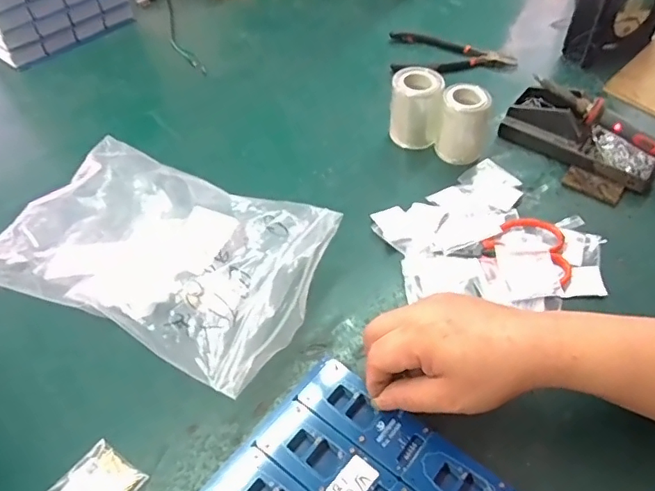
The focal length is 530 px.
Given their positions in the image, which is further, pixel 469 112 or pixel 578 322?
pixel 469 112

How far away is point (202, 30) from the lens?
72.8 cm

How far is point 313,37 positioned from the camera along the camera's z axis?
2.277 feet

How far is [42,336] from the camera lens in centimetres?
43.4

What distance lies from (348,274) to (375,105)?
0.25 m

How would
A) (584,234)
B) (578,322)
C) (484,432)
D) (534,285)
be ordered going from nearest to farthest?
1. (578,322)
2. (484,432)
3. (534,285)
4. (584,234)

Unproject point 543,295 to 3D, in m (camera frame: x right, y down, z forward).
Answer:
(0.179, 0.041, 0.422)

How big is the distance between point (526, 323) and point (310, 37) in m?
0.51

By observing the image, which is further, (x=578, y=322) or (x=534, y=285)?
(x=534, y=285)

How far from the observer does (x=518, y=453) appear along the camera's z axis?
35.3 centimetres

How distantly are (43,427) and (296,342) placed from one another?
18.5 centimetres

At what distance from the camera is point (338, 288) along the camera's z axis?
0.45m

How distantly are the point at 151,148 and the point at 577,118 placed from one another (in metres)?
0.44

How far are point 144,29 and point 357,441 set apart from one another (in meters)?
0.61

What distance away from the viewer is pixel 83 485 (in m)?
0.35

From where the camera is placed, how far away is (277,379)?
40.1cm

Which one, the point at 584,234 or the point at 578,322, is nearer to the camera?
the point at 578,322

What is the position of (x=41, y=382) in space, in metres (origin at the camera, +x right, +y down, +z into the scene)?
(-0.210, 0.102, 0.412)

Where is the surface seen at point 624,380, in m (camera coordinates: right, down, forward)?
(0.183, 0.083, 0.307)

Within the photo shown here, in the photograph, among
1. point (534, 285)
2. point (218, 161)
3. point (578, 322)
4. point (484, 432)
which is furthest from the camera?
point (218, 161)

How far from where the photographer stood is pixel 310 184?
0.54 m

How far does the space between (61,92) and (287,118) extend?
0.26m

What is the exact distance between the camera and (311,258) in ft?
1.28
